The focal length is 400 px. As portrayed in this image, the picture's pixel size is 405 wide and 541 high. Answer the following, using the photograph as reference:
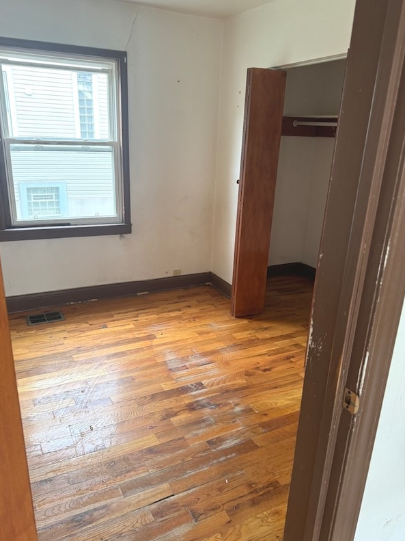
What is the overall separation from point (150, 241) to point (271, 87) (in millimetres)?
1710

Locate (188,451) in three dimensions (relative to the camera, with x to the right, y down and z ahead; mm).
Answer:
(-68, 902, 1980)

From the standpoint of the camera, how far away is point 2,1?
111 inches

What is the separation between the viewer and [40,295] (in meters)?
3.50

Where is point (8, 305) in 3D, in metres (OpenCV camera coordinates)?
(-1.63, 0.29, 3.35)

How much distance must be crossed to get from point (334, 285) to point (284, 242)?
12.6ft

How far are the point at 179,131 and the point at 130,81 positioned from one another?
0.59 metres

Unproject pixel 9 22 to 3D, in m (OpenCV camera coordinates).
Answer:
(-1.37, -1.76, 2.87)

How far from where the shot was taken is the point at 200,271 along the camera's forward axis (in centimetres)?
421

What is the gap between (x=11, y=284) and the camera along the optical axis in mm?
3366

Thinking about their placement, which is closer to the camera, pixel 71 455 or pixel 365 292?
pixel 365 292

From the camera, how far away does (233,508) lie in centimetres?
168

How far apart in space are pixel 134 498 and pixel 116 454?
0.29 meters

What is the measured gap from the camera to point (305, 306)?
3792 millimetres

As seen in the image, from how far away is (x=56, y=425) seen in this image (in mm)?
2148

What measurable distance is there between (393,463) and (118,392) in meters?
1.72

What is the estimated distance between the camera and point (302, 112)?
4153mm

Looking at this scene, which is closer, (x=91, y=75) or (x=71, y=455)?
(x=71, y=455)

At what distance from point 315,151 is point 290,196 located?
0.54 m

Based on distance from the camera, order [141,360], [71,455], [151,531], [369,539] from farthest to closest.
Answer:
[141,360], [71,455], [151,531], [369,539]

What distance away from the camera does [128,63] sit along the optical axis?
10.9ft

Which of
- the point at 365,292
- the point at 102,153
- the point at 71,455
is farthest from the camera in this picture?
the point at 102,153

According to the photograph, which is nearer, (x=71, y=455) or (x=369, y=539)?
(x=369, y=539)
